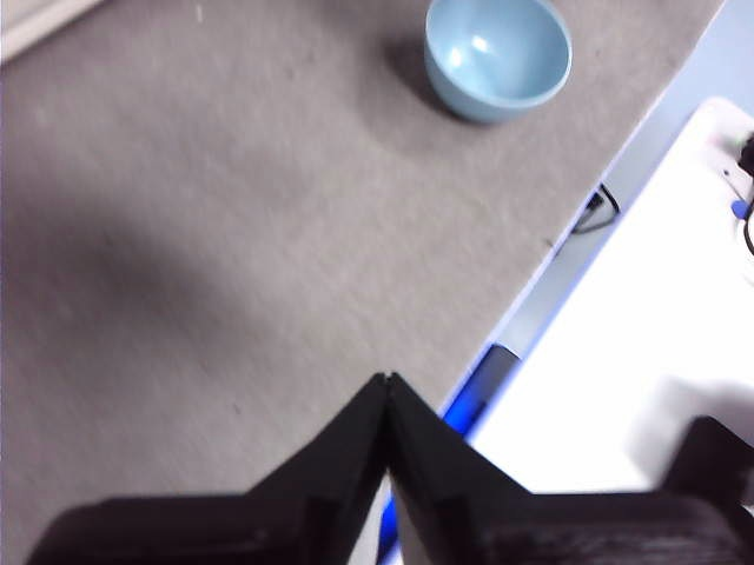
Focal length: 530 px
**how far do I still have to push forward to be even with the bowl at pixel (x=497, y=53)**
The bowl: 41 cm.

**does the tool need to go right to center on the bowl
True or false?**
true

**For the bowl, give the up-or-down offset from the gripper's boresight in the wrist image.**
The bowl is 10 cm up.

